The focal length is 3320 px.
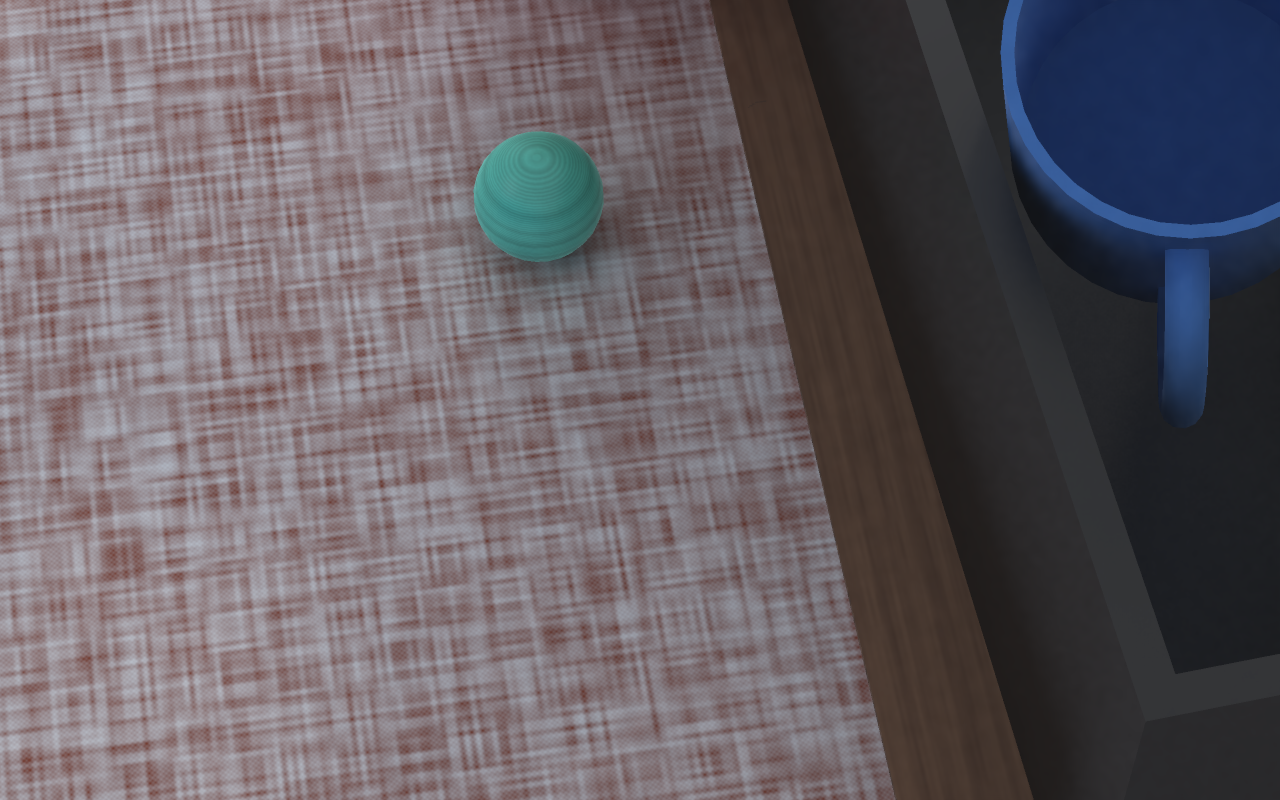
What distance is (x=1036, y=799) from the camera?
80.1 centimetres

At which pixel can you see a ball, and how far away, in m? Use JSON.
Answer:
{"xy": [538, 196], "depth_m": 0.865}

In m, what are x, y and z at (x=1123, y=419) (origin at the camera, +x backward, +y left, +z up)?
(-0.859, -0.125, -0.005)

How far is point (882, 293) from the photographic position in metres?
0.878

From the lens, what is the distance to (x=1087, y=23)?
842mm

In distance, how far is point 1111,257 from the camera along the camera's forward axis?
2.563 feet

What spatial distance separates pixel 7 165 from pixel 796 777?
0.281 metres

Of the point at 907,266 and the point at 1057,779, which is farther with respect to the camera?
the point at 907,266

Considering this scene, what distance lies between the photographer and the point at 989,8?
36.71 inches

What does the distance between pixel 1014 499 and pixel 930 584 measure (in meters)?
0.076

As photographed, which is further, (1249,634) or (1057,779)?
(1249,634)

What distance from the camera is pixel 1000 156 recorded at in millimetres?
905

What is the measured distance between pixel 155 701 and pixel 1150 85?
293 millimetres

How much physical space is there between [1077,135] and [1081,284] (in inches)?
2.20

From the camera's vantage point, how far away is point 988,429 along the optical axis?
2.556 ft

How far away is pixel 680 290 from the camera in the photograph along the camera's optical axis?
2.911ft

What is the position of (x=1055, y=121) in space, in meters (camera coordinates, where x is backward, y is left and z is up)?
(-0.841, -0.105, 0.071)

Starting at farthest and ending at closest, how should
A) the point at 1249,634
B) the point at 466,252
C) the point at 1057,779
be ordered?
the point at 466,252, the point at 1249,634, the point at 1057,779
